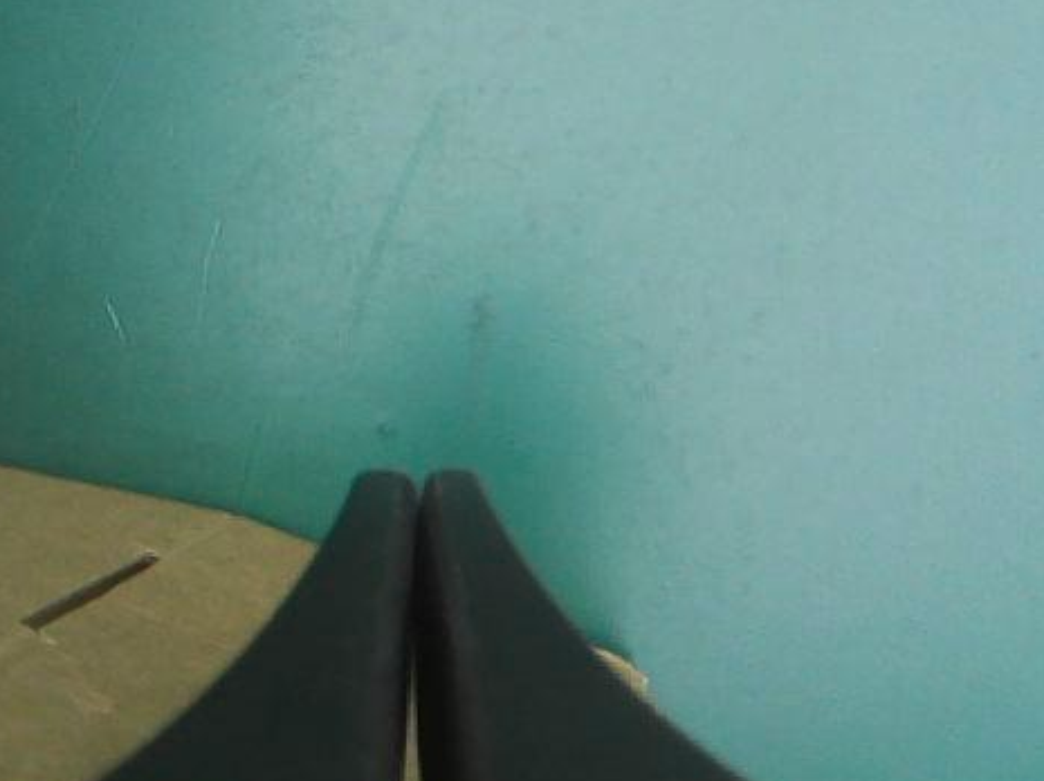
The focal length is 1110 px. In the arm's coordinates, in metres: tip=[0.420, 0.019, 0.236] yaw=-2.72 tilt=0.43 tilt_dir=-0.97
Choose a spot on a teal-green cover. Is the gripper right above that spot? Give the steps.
Teal-green cover: pixel (699, 111)
Where the gripper would land: (458, 428)
Gap right in the picture ≈ 0.059 m
Gap up in the picture ≈ 0.080 m
Picture right, in the arm's axes = (cos(yaw), sin(yaw)) = (cos(-2.72), sin(-2.72)) = (-0.912, -0.409)
Picture up, in the arm's axes = (-sin(yaw), cos(yaw)) = (0.409, -0.912)
Move = gap right × picture right + gap up × picture up = 0.059 × (-0.912, -0.409) + 0.080 × (0.409, -0.912) = (-0.021, -0.097) m
Target = tip + move = (0.420, 0.019) + (-0.021, -0.097) = (0.399, -0.078) m
Length of the move = √((-0.021)² + (-0.097)²) = 0.099 m
Lined up (within 0.02 m)? 0.099 ≥ 0.02, so no
